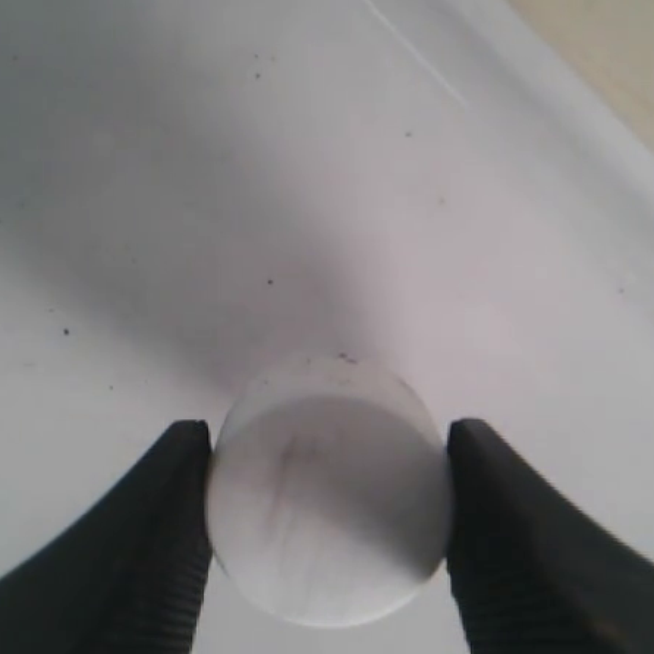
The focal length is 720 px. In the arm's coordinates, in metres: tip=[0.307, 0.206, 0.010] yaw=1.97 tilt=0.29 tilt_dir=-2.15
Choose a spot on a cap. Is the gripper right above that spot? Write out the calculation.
Cap: at (327, 513)
Spot straight below the gripper: (331, 477)
Offset right in the picture ≈ 0.002 m
Offset up in the picture ≈ 0.005 m (measured in the arm's xy plane; from this camera angle, the point appears below the landing spot)
Picture right, in the arm's axes = (cos(yaw), sin(yaw)) = (cos(1.97), sin(1.97)) = (-0.389, 0.921)
Picture up, in the arm's axes = (-sin(yaw), cos(yaw)) = (-0.921, -0.389)
Move = offset right * picture right + offset up * picture up = 0.002 * (-0.389, 0.921) + 0.005 * (-0.921, -0.389) = (-0.005, 0.000) m
New position = tip + move = (0.307, 0.206) + (-0.005, 0.000) = (0.302, 0.206) m
Distance to move = sqrt((-0.005)^2 + 0.000^2) = 0.005 m
Lined up (within 0.02 m)? 0.005 < 0.02, so yes
